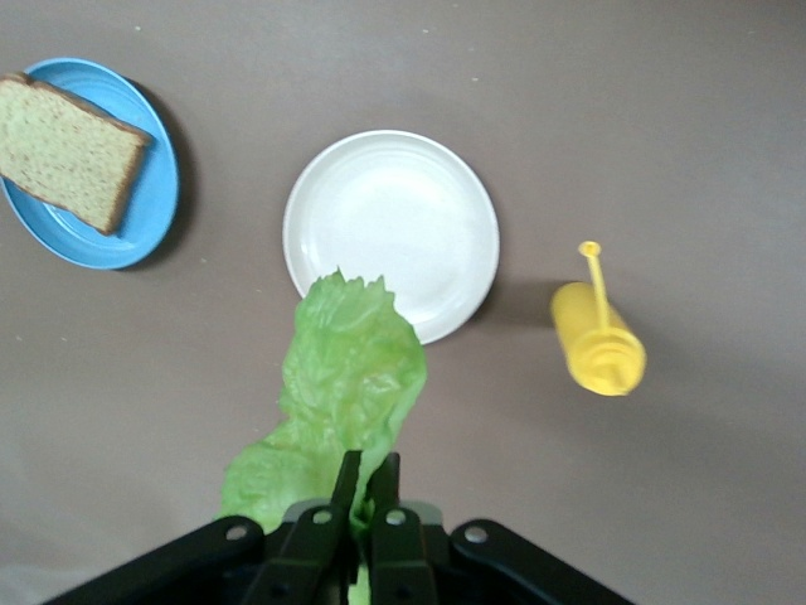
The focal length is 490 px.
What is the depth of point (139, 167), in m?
0.479
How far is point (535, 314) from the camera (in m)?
0.463
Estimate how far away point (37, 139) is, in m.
0.462
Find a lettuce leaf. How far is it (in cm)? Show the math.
Pixel: (343, 383)
Edge pixels: (283, 389), (396, 438)
Size in the image = √((396 - 283)² + (438 - 389)²) = 123 px
Actual size ≈ 4.5 cm
Depth = focal length × actual size / size in the image = 490 × 4.5 / 123 = 17.9 cm
